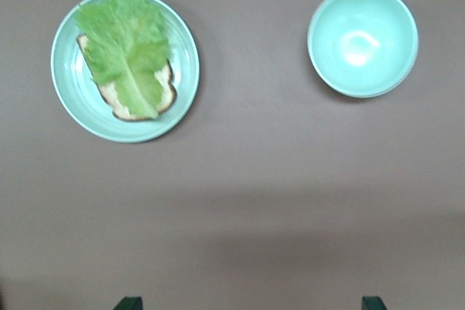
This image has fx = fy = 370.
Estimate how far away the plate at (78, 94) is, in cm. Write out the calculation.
True size ≈ 20.0 cm
Edges: (51, 66), (198, 66)
Apparent size = 198 - 51 = 147 px
Depth = focal length × true size / apparent size = 370 × 20.0 / 147 = 50.3 cm
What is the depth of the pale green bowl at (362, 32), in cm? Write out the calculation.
True size ≈ 13.7 cm
Edges: (307, 41), (417, 41)
Apparent size = 417 - 307 = 110 px
Depth = focal length × true size / apparent size = 370 × 13.7 / 110 = 46.1 cm
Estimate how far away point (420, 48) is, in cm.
51.6
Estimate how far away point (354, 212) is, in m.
0.541
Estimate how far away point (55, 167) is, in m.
0.539
